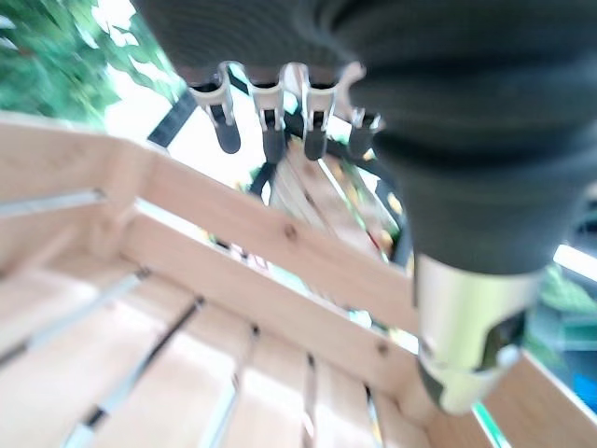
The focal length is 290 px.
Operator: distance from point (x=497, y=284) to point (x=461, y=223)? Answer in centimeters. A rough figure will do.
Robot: 2
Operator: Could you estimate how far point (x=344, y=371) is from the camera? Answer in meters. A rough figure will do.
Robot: 0.32
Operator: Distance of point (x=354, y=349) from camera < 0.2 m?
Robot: No
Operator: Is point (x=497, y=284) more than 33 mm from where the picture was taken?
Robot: Yes
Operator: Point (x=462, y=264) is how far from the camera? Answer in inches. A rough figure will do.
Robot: 3
